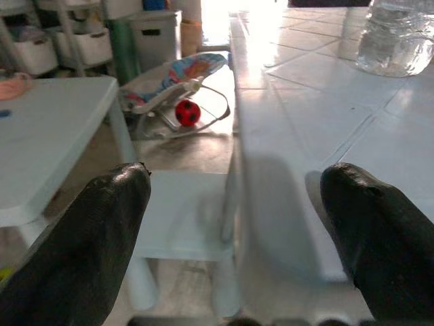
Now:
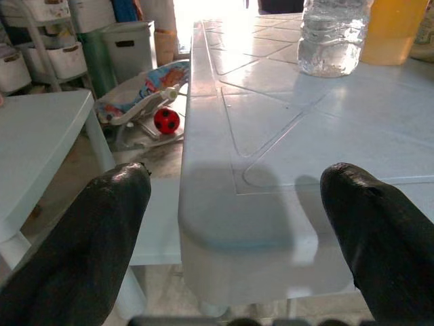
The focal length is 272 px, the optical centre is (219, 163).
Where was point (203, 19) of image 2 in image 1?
[236, 10]
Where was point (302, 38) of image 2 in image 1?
[366, 31]
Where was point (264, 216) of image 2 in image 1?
hidden
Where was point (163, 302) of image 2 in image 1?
[174, 297]
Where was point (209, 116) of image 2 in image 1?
[266, 111]
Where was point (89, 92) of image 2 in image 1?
[113, 79]
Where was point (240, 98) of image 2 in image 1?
[296, 94]
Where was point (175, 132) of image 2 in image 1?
[196, 124]
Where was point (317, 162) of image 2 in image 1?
[407, 176]
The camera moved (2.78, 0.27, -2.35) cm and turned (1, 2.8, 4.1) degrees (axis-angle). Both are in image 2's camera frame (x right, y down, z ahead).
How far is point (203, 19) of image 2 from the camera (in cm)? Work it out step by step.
Same point in image 1: (236, 10)
Lens distortion: small
With the camera's turn undone = (236, 10) rotated by (-1, -2.8, -4.1) degrees = (212, 16)
Shift in x = 212 − 203 = 9 px, too small to triangulate
Depth by eye ≈ 64.2 cm
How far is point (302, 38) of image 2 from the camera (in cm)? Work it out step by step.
Same point in image 1: (366, 31)
Lens distortion: small
With the camera's turn undone = (366, 31) rotated by (-1, -2.8, -4.1) degrees = (339, 31)
Shift in x = 339 − 302 = 37 px
Pixels from centre = 339 − 219 = 120 px
Depth = (focal length × move right − pixels from centre × move ahead) / shift = (272 × 2.78 − 120 × (-2.35)) / 37 = (756.16 − (-282)) / 37 = 1038.16 / 37 = 28.1 cm
